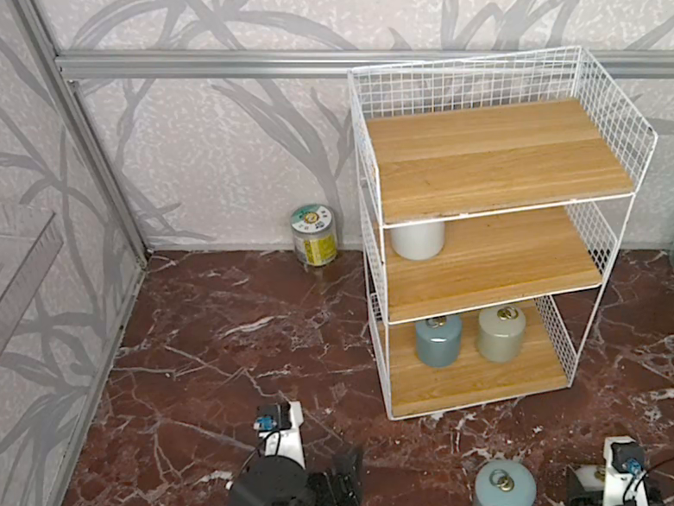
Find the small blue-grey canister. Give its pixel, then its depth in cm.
(439, 336), 99.9 cm
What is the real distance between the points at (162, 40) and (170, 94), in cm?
9.2
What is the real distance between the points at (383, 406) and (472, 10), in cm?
60.9
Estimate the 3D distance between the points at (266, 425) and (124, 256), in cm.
70.7
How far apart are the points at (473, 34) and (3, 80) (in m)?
0.67
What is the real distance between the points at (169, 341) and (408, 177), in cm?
59.4
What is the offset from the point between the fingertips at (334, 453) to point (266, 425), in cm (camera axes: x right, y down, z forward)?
-5.9, -6.0, -12.3
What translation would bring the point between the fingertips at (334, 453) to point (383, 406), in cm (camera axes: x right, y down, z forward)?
5.4, -3.2, 18.1
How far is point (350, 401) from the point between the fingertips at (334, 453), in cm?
20.8
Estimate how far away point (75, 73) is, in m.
0.96
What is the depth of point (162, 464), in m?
0.95
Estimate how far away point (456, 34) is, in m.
0.95
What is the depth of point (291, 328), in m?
1.11
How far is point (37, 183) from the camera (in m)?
0.95
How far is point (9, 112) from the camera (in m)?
0.89
